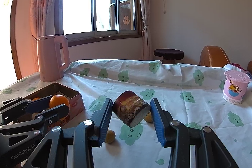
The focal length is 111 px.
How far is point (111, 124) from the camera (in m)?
0.22
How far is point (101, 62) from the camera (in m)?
0.49
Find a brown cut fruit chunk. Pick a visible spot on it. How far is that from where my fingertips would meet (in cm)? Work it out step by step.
Where the fingertips would meet: at (131, 103), depth ~ 12.9 cm
Brown cut fruit chunk: at (131, 110), depth ~ 10.2 cm
Ahead = object depth - fingertip depth = 10.2 - 12.9 = -2.7 cm
Right of the fingertips ~ 0.0 cm
Down from the fingertips ~ 0.0 cm
Total distance = sqrt(ahead**2 + right**2 + down**2) = sqrt((-2.7)**2 + 0.0**2 + 0.0**2) = 2.7 cm
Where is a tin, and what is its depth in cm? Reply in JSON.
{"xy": [74, 101], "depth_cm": 23.5}
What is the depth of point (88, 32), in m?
1.39
